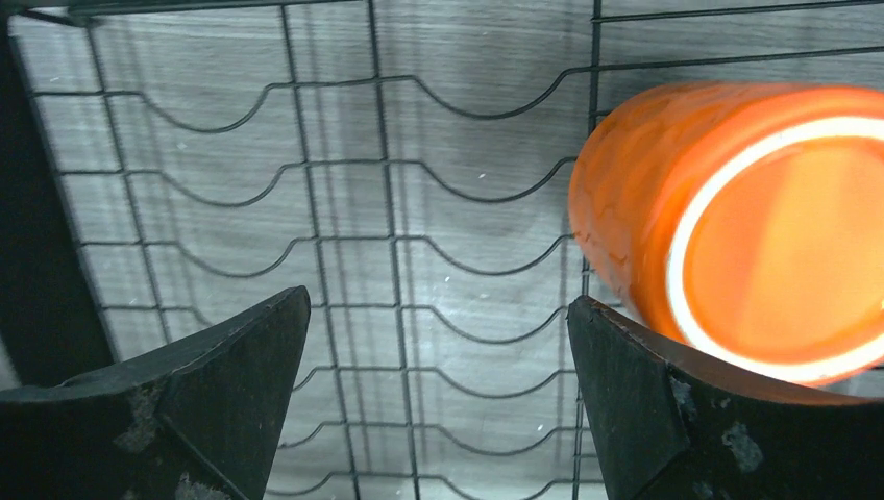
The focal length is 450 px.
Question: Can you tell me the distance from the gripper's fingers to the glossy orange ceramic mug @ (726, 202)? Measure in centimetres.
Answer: Distance is 8.8 centimetres.

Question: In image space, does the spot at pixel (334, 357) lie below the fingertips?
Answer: Yes.

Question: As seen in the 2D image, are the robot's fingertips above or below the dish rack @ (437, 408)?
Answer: In the 2D image, the robot's fingertips are above the dish rack @ (437, 408).

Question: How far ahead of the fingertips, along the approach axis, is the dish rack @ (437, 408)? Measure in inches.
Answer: Roughly 0.6 inches ahead of the tips.

